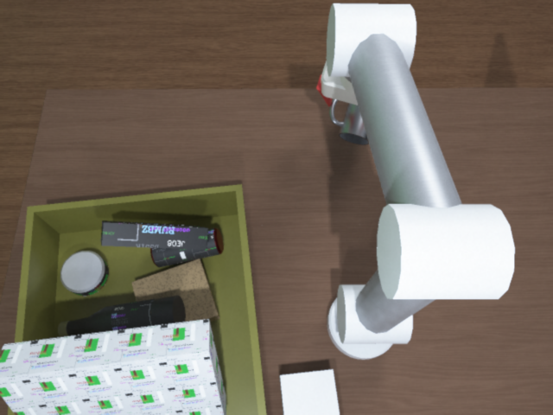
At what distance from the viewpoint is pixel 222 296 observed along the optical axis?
91.5cm

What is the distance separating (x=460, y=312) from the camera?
915 mm

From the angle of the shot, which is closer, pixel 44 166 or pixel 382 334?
pixel 382 334

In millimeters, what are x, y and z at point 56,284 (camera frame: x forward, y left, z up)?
(918, 438, -152)

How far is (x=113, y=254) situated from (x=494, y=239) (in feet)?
2.436

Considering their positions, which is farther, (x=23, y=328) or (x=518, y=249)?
(x=518, y=249)

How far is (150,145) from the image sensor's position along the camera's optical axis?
1.052 metres

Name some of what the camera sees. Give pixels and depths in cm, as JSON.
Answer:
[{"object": "can", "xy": [84, 273], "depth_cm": 89.2}]

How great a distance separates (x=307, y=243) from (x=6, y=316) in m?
0.608

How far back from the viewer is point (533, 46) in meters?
2.004

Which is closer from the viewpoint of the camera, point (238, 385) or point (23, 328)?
point (23, 328)

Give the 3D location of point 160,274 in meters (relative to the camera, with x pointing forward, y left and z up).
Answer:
(0.892, 0.225, -0.130)

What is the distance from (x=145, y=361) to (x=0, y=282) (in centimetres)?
119.0

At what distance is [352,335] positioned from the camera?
0.755 meters

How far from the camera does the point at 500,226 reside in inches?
17.70

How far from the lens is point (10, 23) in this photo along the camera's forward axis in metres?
1.996

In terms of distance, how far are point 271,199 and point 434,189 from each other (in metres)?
0.547

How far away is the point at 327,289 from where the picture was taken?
92.8 centimetres
